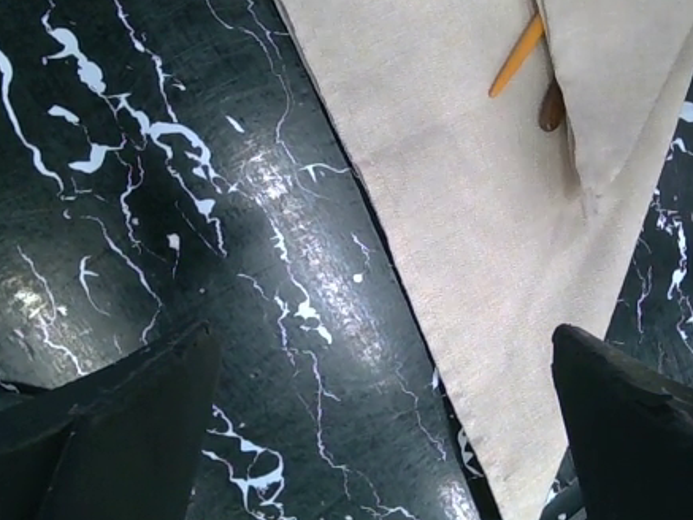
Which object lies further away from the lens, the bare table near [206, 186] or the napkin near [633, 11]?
The napkin.
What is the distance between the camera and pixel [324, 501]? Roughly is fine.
It's about 13 in away.
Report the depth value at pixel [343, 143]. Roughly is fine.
12 in or so.
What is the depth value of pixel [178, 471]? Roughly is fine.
5 in.
